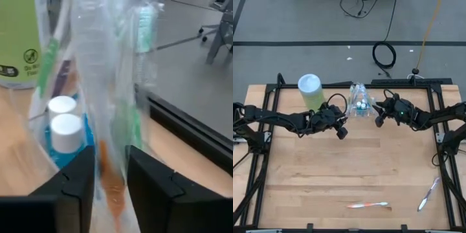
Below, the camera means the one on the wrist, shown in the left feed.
camera view, up or down, to get the fingers pointed at the wrapped orange-handled brush at column 109, row 171 -> down
